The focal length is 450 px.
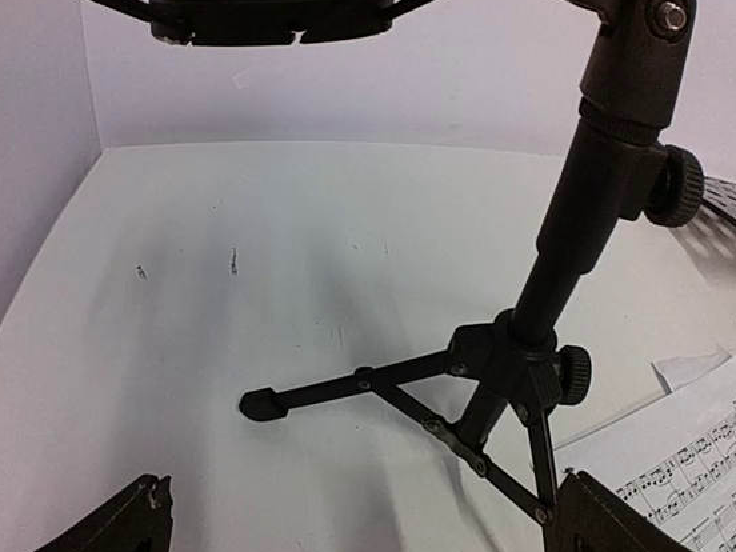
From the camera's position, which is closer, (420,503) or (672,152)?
(672,152)

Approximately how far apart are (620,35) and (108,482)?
0.800 ft

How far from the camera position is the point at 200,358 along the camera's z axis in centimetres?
22.8

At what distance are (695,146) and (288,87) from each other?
0.579 m

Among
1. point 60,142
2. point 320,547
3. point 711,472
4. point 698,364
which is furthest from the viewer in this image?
point 60,142

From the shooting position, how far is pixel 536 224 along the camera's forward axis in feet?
1.189

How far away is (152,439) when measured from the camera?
0.188 meters

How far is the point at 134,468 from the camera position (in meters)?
0.175

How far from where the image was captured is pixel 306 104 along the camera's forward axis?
1.441 feet

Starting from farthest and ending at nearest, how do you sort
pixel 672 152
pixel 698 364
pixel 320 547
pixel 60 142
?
pixel 60 142
pixel 698 364
pixel 320 547
pixel 672 152

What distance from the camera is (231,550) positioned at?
15.5 centimetres

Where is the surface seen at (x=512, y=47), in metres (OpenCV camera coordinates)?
(0.153, -0.241, 0.422)

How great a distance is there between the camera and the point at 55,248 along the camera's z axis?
283mm

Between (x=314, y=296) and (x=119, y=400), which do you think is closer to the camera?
(x=119, y=400)

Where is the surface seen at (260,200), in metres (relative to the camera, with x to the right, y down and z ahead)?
(-0.084, -0.059, 0.347)

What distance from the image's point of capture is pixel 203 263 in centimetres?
28.6

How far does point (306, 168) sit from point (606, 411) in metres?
0.306

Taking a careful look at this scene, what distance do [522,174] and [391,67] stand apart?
0.170 metres

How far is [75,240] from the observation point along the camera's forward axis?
291 mm

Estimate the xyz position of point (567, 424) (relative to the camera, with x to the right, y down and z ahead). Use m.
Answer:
(0.106, 0.079, 0.216)

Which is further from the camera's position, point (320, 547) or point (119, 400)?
point (119, 400)

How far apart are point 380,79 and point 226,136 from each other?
0.564ft

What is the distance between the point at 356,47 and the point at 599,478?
409 mm
